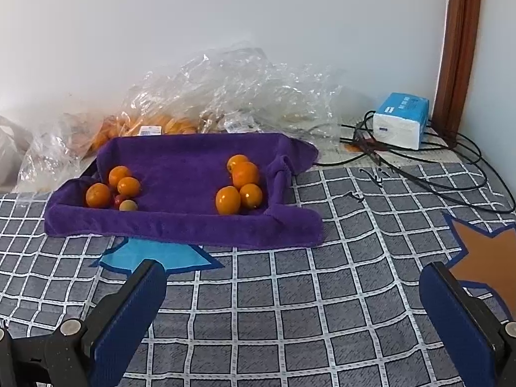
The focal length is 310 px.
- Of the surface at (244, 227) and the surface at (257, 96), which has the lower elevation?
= surface at (244, 227)
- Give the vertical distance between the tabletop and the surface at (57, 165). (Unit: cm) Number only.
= 3.3
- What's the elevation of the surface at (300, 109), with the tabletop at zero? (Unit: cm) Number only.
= 3.6
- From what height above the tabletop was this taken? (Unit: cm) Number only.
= 27.0
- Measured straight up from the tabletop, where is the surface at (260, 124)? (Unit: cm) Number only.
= 3.1
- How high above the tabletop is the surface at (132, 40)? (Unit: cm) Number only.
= 19.7
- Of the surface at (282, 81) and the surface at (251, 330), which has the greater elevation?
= surface at (282, 81)
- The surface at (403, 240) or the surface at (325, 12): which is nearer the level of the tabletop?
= surface at (403, 240)
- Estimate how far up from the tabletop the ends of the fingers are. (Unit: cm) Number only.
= 16.5
